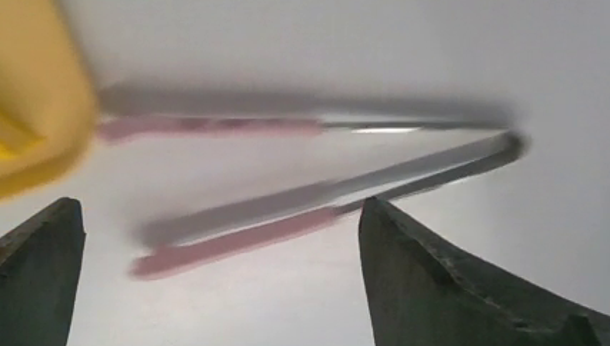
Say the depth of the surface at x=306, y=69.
271 millimetres
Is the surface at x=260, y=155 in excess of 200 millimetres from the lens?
yes
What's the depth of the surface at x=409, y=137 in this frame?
282 millimetres
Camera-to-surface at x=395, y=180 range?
288 millimetres
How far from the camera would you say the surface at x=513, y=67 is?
274 millimetres
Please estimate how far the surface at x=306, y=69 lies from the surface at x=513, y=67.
88 millimetres
